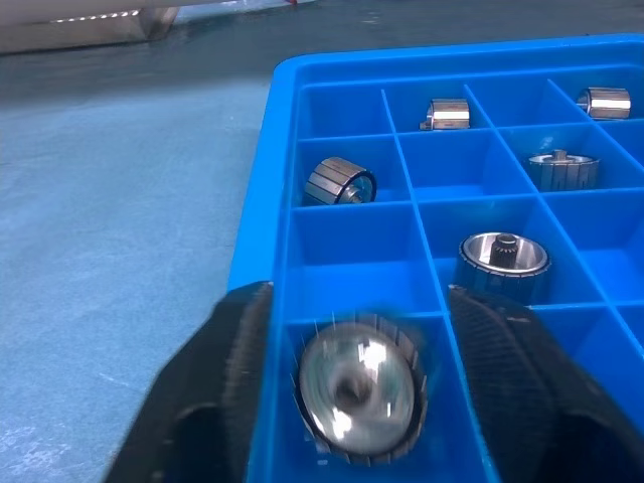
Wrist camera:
The actual distance between the surface at 438,14 and the roller at 357,387 is close to 49cm.
The actual distance between the surface at 399,421 and the surface at 578,304 is close to 7cm.
The actual distance between the surface at 97,199 and the surface at 504,307 is close to 24cm.
The actual distance between the surface at 498,67 and the surface at 38,65 is close to 47cm.
The roller at 357,387 appears at a camera distance of 10cm.
The range from the camera to the surface at 504,307 is 8cm.
